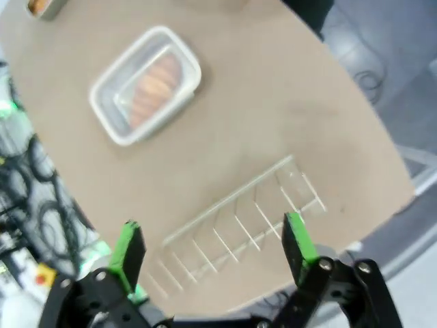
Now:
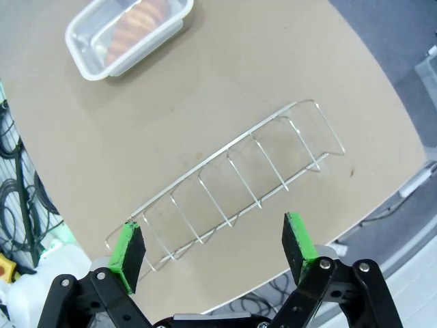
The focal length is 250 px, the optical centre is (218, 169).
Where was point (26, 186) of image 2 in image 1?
[65, 207]
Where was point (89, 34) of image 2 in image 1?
[111, 93]
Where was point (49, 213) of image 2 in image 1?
[87, 230]
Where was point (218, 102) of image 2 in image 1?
[228, 156]
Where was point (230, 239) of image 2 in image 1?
[241, 261]
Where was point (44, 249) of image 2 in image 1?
[83, 258]
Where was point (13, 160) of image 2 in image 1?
[49, 182]
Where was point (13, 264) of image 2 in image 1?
[54, 271]
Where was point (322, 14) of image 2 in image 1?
[321, 67]
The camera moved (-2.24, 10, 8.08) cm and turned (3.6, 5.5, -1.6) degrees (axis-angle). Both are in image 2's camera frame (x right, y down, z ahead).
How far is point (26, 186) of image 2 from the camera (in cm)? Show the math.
Same point in image 1: (65, 207)
Lens distortion: too large to triangulate
Estimated depth ≈ 56.2 cm
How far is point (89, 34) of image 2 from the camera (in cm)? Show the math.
Same point in image 1: (111, 93)
Lens distortion: too large to triangulate
Estimated depth ≈ 33.8 cm
